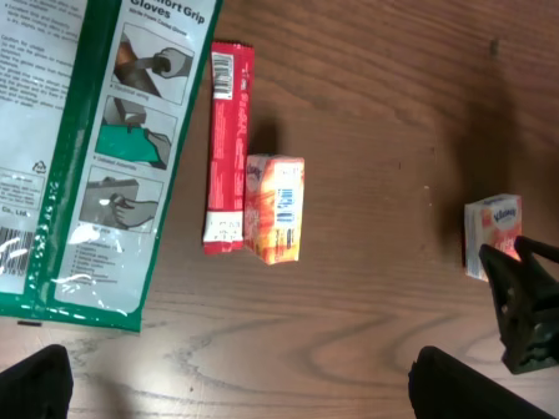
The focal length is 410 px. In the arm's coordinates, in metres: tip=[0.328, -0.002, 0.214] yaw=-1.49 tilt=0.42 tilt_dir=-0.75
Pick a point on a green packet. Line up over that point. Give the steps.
Green packet: at (72, 151)
Spot straight below the gripper: (144, 222)
Error right in the image ≈ -0.045 m
Error up in the image ≈ 0.049 m
Image right, in the arm's axes = (cos(yaw), sin(yaw)) = (cos(-1.49), sin(-1.49)) = (0.081, -0.997)
Image up, in the arm's axes = (-sin(yaw), cos(yaw)) = (0.997, 0.081)
Move = error right × image right + error up × image up = -0.045 × (0.081, -0.997) + 0.049 × (0.997, 0.081) = (0.045, 0.049) m
New position = tip + move = (0.328, -0.002) + (0.045, 0.049) = (0.373, 0.047) m
Length of the move = √(0.045² + 0.049²) = 0.067 m
Lined up already (within 0.02 m)? 0.067 ≥ 0.02, so no
